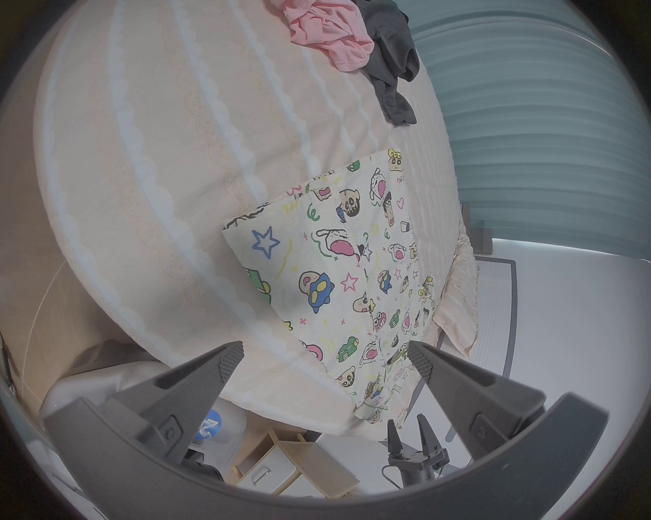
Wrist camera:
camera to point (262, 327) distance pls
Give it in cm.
16.4 centimeters
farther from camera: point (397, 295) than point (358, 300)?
yep
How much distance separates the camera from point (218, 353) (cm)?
7.2 centimeters
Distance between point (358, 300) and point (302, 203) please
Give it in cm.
15.4 centimeters
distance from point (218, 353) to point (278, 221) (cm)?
10.6 centimeters
